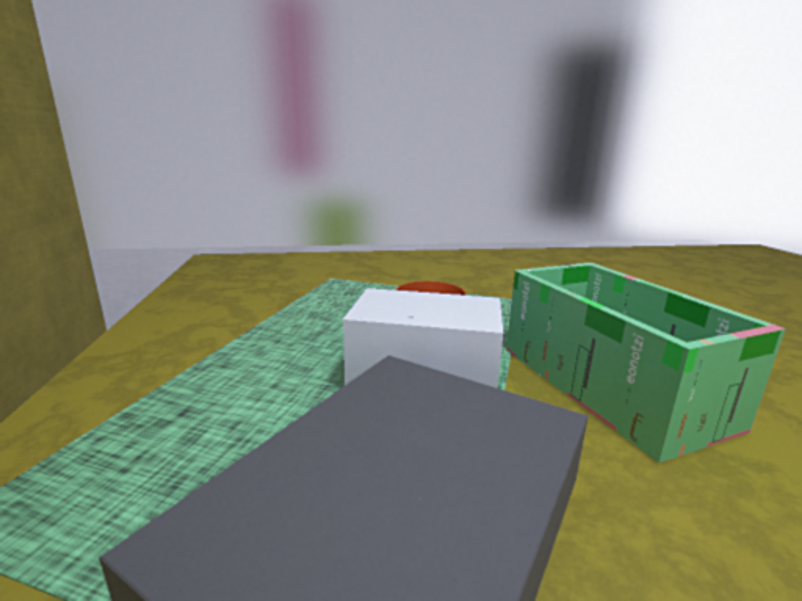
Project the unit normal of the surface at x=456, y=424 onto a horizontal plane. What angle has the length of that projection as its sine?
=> 0°.
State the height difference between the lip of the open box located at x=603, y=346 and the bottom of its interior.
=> 3.1 inches.
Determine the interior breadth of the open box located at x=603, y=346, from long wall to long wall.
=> 3.2 inches.
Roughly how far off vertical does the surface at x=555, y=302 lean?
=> 0°.
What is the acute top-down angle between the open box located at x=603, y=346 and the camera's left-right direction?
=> 68°.
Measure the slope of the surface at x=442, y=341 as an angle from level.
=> 90°.
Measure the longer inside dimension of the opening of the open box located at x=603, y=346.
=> 6.6 inches.
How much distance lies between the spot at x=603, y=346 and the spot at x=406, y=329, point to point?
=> 5.9 inches.
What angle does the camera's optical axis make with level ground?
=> 20°.
